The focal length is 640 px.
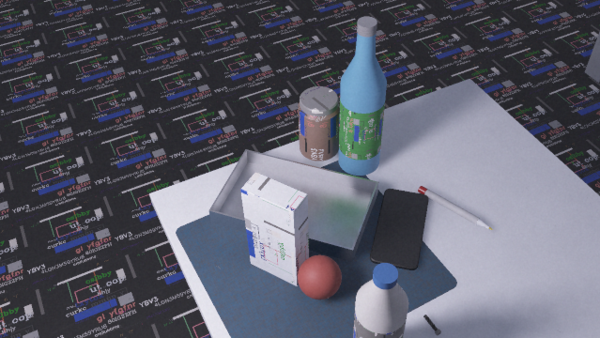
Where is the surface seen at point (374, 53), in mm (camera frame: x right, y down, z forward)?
(116, -180, 998)

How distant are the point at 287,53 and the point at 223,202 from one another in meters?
1.42

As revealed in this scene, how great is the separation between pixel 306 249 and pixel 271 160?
0.24 meters

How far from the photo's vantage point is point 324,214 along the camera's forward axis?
1.09 meters

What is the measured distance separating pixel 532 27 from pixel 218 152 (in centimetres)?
136.7

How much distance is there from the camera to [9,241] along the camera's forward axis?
1837 mm

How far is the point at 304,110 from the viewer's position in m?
1.11

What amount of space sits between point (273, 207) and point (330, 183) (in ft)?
0.90

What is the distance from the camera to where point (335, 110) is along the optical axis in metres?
1.11

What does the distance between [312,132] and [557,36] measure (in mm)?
1723

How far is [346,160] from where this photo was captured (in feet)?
3.75

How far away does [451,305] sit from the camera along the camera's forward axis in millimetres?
967

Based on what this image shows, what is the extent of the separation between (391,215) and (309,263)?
0.20m

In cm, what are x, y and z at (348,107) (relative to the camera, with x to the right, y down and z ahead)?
(8.1, -10.2, 105.2)

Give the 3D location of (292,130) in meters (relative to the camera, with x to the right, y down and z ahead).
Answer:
(-0.025, -0.127, 2.129)

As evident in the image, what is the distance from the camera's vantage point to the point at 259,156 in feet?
3.81

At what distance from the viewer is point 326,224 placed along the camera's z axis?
3.531 ft

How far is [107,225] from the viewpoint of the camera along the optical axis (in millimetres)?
1868
